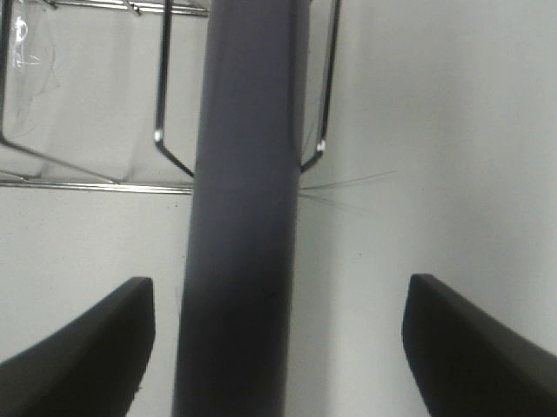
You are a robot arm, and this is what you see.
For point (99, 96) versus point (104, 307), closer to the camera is point (104, 307).
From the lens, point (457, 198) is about 0.210m away.
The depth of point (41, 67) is 0.193m.
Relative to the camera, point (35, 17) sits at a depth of 0.192m.
